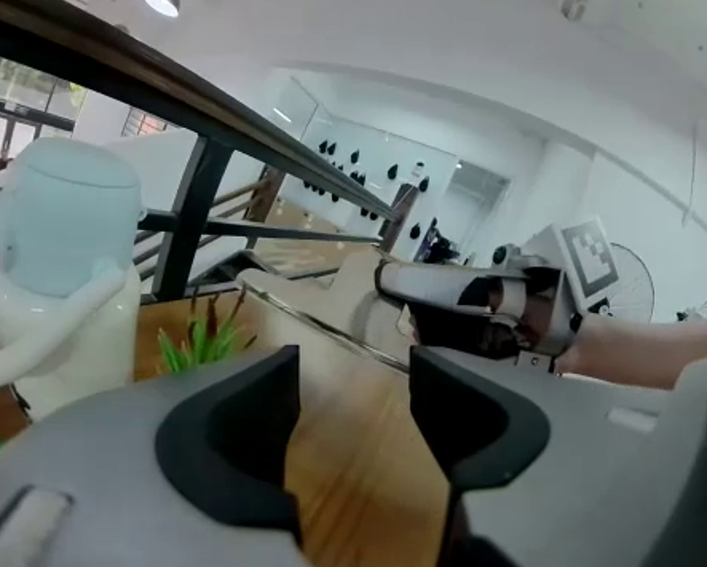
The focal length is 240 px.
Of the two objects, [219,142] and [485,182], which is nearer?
[219,142]

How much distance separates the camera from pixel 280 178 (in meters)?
2.26

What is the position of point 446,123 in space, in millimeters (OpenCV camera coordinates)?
(1453, -2418, 3064)

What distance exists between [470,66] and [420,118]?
2.04m

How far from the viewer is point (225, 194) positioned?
193.4 centimetres

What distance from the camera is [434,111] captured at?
3.07m

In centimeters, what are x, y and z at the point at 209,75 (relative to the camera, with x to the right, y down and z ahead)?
(-224.7, -304.1, 250.7)

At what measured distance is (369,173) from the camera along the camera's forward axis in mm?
3732

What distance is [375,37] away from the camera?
5.041 feet

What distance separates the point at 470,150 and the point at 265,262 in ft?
10.71

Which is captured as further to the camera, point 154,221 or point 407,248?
point 407,248

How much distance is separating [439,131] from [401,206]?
7.800 ft

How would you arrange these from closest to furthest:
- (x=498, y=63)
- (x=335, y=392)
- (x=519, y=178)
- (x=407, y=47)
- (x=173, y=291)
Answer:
(x=335, y=392) → (x=173, y=291) → (x=498, y=63) → (x=407, y=47) → (x=519, y=178)

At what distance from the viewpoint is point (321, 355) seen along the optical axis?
348 mm

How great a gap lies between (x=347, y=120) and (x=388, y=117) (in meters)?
0.80

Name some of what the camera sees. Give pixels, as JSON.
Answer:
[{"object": "table", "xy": [351, 486]}, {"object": "plant", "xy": [200, 340]}, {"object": "jug", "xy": [55, 278]}]

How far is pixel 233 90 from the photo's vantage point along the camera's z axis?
241.2 cm

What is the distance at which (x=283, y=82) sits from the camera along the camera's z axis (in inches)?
98.93
